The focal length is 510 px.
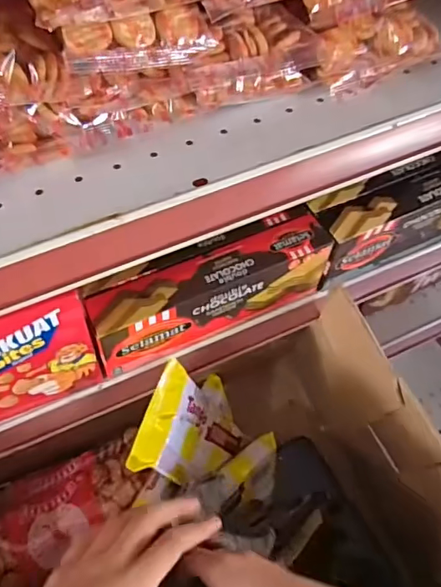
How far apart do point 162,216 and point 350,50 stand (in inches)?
5.95

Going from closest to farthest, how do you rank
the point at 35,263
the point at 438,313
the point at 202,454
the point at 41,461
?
the point at 35,263 < the point at 202,454 < the point at 41,461 < the point at 438,313

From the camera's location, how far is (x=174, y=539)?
0.344m

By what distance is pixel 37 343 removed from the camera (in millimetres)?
345

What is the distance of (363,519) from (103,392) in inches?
12.88

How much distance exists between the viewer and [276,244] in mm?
429

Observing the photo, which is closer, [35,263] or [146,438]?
[35,263]

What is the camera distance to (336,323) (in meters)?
0.486

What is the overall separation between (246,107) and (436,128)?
0.439 feet

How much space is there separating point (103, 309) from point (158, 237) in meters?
0.115

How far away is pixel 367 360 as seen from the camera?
456 millimetres

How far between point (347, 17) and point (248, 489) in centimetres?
42.0

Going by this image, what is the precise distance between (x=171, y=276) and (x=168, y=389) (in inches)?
4.07

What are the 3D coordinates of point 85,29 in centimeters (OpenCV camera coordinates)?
(-6.7, -13.3, 24.0)

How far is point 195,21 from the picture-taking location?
266mm

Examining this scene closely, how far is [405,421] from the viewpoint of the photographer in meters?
0.440

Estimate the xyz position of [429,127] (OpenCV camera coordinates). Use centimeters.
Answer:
(14.2, -11.5, 35.8)

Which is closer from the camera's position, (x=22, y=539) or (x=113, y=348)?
(x=113, y=348)

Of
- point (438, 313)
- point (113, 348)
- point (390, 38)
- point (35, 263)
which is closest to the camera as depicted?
point (35, 263)

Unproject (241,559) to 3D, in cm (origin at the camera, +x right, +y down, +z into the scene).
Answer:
(1.2, 17.5, 35.4)

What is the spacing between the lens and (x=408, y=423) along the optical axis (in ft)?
1.439

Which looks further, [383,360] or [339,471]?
[339,471]

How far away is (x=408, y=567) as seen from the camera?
58.8 centimetres
